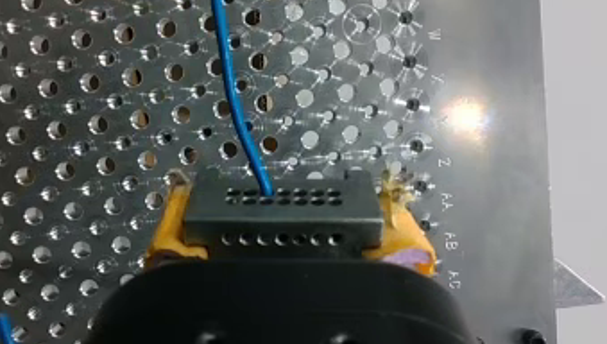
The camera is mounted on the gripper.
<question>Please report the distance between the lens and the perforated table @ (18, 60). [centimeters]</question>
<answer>26</answer>
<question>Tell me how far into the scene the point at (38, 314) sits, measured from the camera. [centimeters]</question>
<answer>29</answer>
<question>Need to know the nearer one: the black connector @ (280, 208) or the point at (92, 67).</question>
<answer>black connector @ (280, 208)</answer>
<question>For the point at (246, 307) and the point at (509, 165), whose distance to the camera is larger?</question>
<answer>point at (509, 165)</answer>
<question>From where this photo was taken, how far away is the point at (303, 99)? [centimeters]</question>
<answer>27</answer>
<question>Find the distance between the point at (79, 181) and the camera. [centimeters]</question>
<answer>27</answer>
